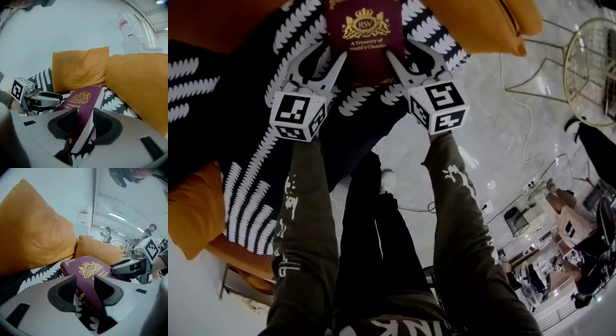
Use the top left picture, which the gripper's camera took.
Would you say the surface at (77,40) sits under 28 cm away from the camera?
No
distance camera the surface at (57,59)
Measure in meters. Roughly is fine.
0.35
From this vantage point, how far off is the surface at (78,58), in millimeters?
334
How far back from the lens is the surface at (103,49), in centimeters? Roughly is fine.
34
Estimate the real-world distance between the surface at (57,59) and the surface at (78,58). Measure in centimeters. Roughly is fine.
18
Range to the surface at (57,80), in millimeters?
359
